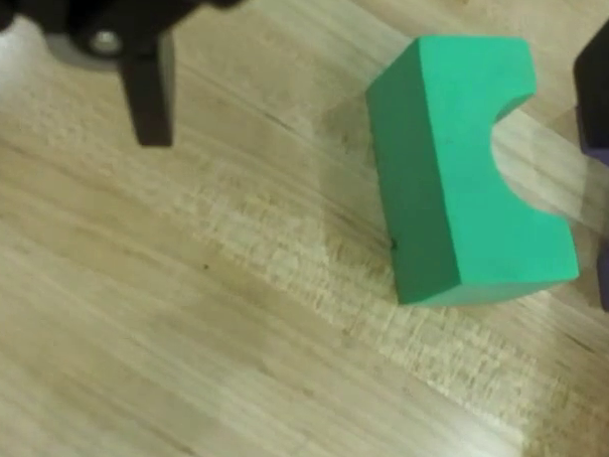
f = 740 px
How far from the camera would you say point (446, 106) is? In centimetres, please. 19.7 cm
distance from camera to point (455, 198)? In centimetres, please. 19.1 cm
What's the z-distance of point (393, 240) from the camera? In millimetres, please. 212 mm
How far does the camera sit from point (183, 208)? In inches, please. 7.7 in
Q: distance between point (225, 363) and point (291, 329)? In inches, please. 0.8 in
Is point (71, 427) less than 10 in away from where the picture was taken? yes
